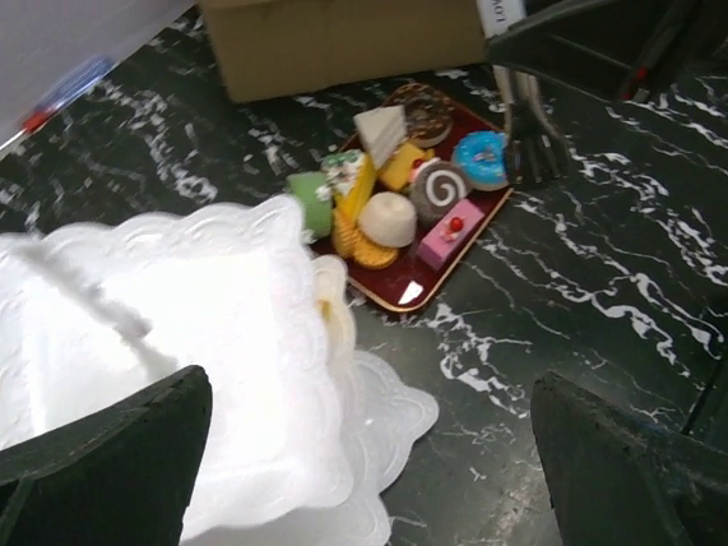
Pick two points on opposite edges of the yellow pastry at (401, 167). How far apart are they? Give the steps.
Actual size ≈ 5.4 cm
Edges: (386, 186), (419, 148)
Size in the image = sqrt((419 - 386)^2 + (186 - 148)^2) = 50 px
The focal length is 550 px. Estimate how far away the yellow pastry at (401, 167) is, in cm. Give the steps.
Depth = focal length * actual size / size in the image = 550 * 5.4 / 50 = 59.4 cm
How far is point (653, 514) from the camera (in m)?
0.08
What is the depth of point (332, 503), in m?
0.22
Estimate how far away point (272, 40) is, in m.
0.52
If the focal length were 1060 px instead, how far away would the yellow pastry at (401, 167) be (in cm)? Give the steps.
Depth = focal length * actual size / size in the image = 1060 * 5.4 / 50 = 114.5 cm
